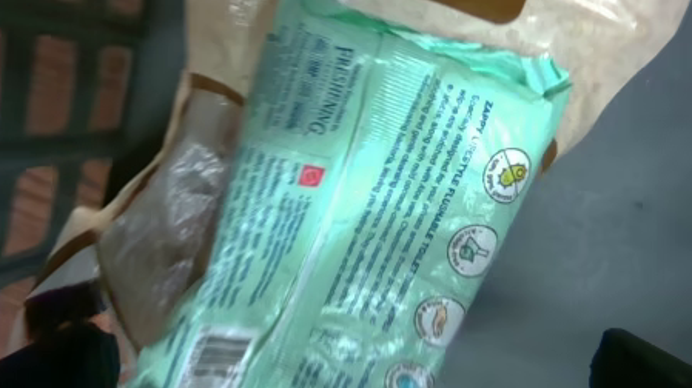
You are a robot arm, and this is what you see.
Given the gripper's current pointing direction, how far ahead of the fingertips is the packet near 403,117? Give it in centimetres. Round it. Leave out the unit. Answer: 3
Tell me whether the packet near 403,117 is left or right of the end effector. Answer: right
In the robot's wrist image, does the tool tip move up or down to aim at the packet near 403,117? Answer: up
